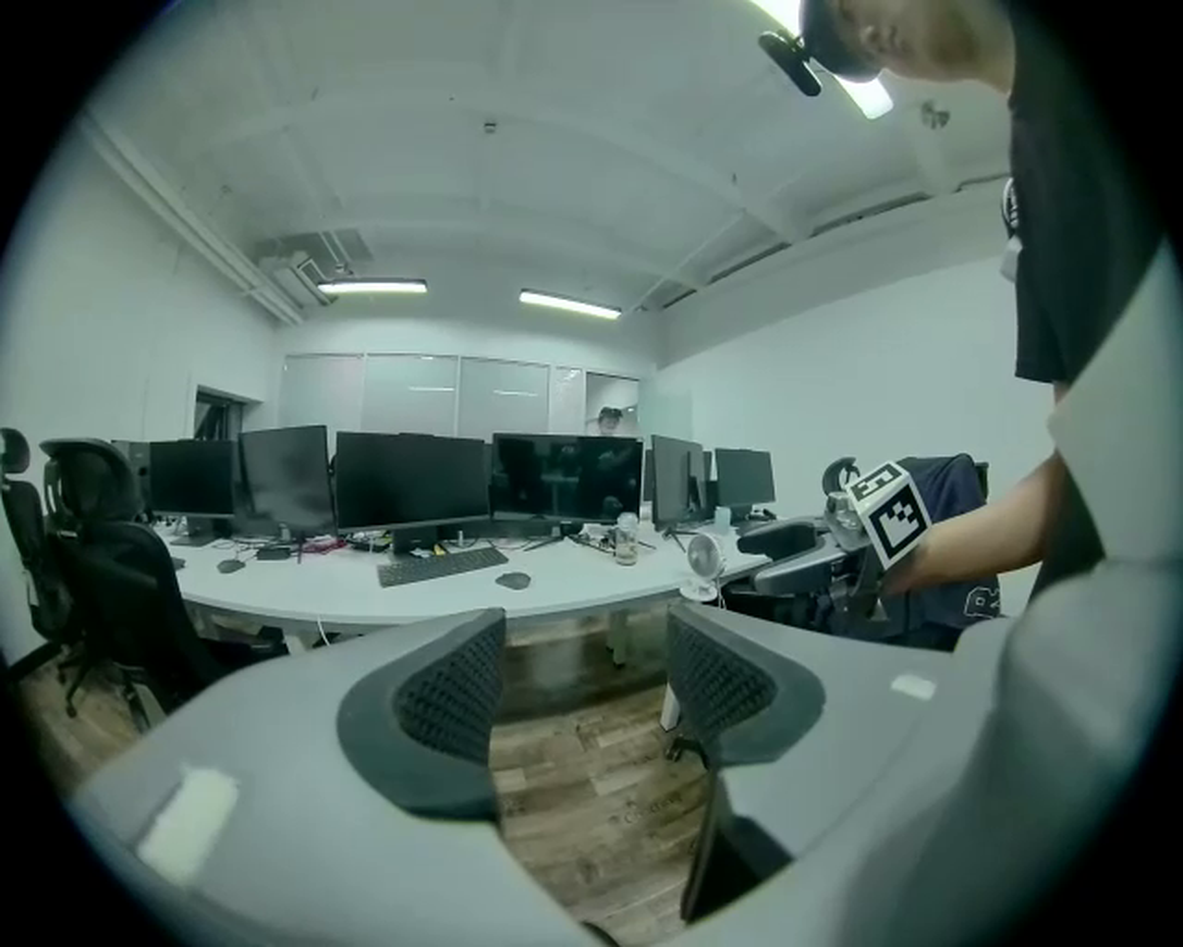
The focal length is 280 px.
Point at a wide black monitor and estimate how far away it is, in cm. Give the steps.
Position in the image: (561, 478)
Edges: (492, 475), (640, 481)
Size in the image = sqrt((640 - 492)^2 + (481 - 475)^2) = 148 px
Physical size: about 61.2 cm
Distance from the camera = focal length * physical size / size in the image = 280 * 61.2 / 148 = 115.8 cm
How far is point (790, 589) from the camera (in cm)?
22.5
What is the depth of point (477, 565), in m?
0.861
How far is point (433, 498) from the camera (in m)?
0.922
